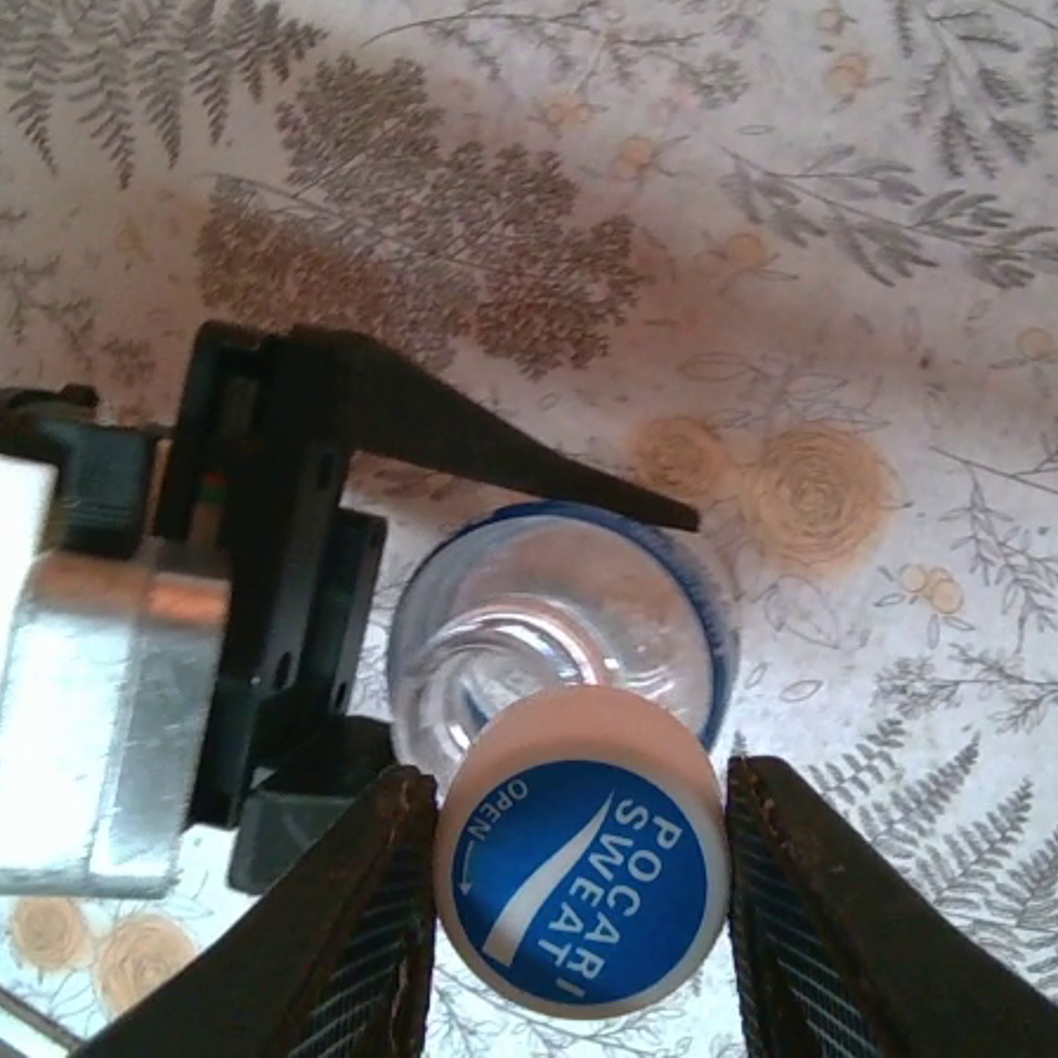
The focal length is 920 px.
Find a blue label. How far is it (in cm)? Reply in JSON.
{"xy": [579, 879], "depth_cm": 8.8}
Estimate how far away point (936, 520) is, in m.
0.27
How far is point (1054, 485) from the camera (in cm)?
26.1
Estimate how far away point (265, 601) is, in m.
0.17
